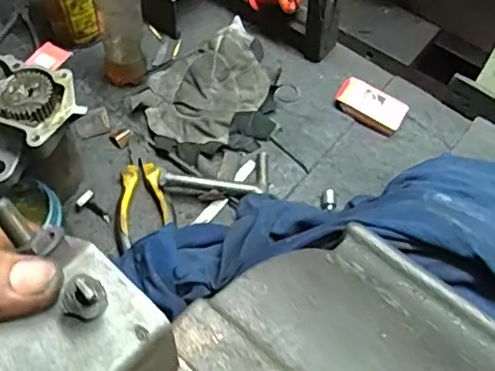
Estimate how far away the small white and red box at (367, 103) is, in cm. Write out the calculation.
Opposite edges: (338, 88), (402, 123)
Actual size ≈ 9.2 cm
Size in pixels = √((402 - 338)² + (123 - 88)²) = 73 px
Focal length ≈ 560 px
Depth = focal length × actual size / size in pixels = 560 × 9.2 / 73 = 70.6 cm
